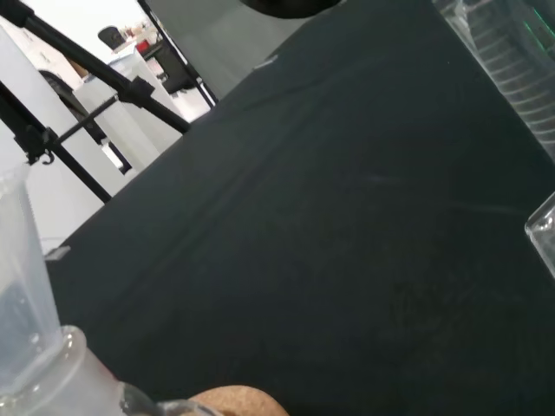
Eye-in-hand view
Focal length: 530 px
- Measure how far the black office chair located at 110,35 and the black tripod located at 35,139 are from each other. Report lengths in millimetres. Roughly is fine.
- 5183 mm.
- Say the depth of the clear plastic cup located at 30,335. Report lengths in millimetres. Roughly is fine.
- 120 mm.
